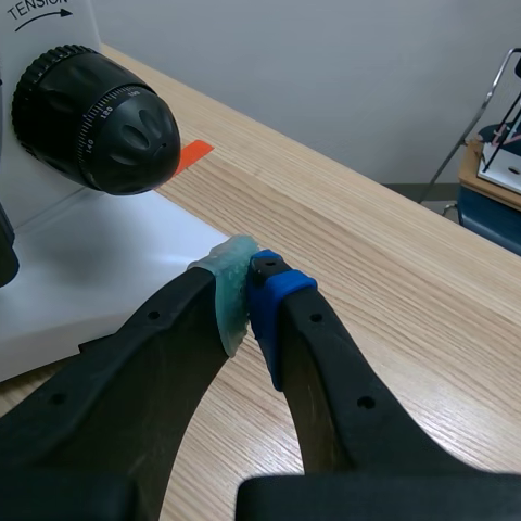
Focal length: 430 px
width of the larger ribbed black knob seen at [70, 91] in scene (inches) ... 3
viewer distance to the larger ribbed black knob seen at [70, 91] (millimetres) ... 166
